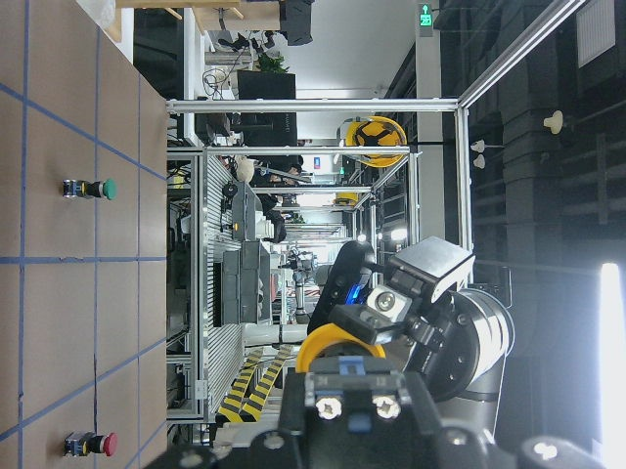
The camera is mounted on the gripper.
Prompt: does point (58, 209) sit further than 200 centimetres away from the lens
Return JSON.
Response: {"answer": false}

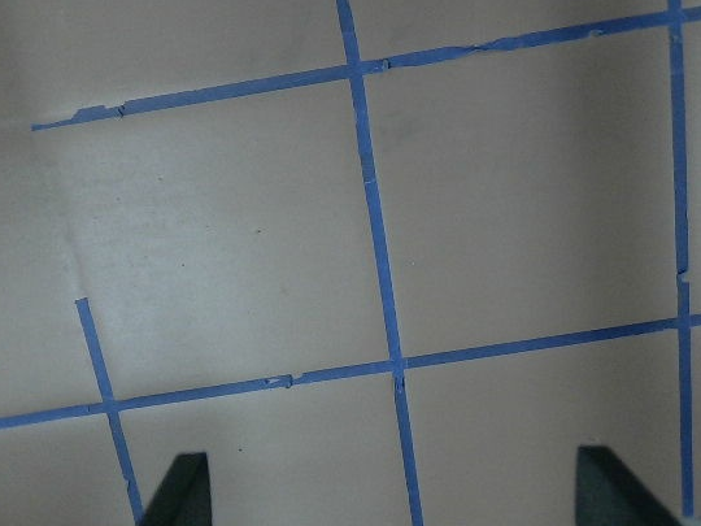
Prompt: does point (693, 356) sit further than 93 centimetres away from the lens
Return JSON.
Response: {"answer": false}

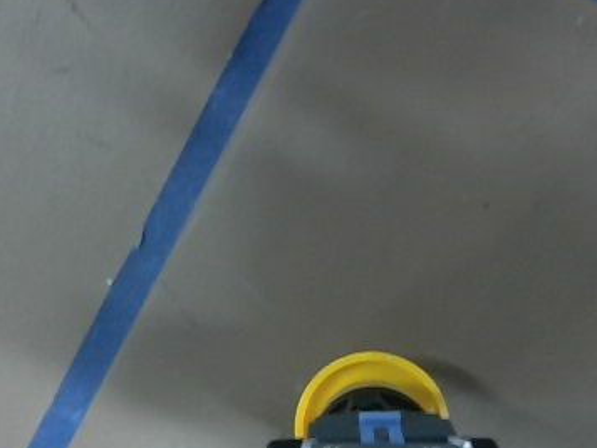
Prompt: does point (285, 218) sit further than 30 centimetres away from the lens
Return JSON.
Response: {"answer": false}

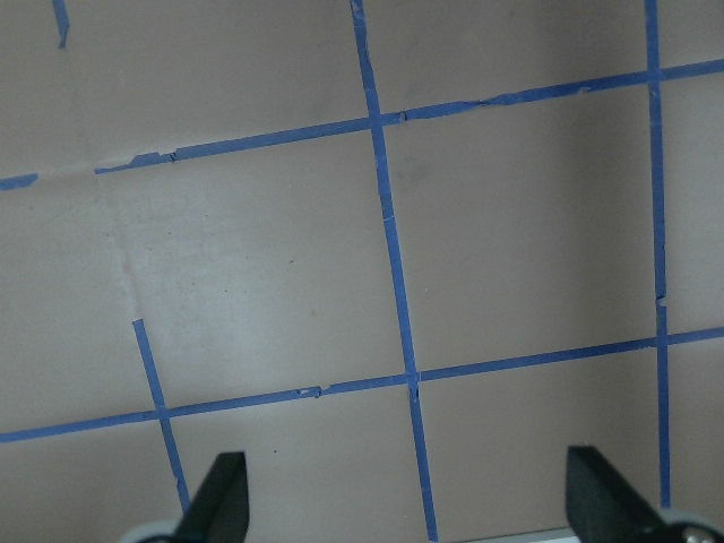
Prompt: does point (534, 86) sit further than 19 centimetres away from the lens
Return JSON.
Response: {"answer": true}

